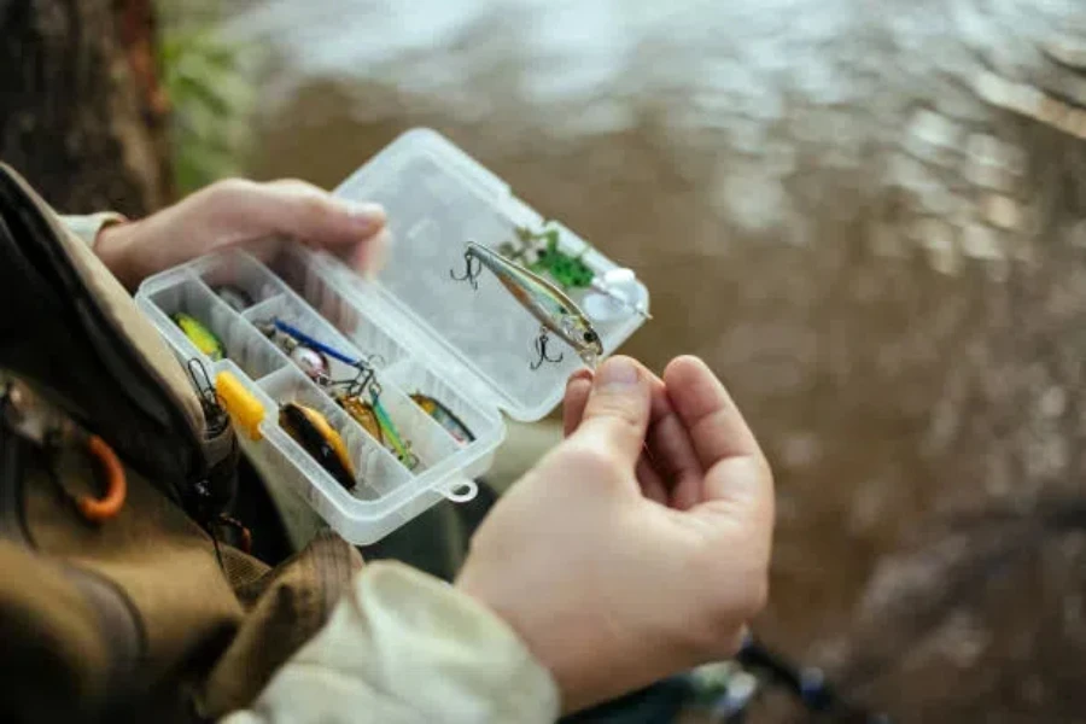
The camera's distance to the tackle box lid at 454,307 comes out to 83.3 centimeters.
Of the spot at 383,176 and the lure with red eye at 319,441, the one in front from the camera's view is the lure with red eye at 319,441.
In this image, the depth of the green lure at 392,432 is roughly 78.1 centimeters.
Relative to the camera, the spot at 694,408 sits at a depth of 71.9 centimeters.
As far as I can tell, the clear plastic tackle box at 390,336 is 81.8 centimeters from the camera.
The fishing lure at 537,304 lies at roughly 79.8 centimeters from the camera.
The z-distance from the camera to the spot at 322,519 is 75.3 centimeters.
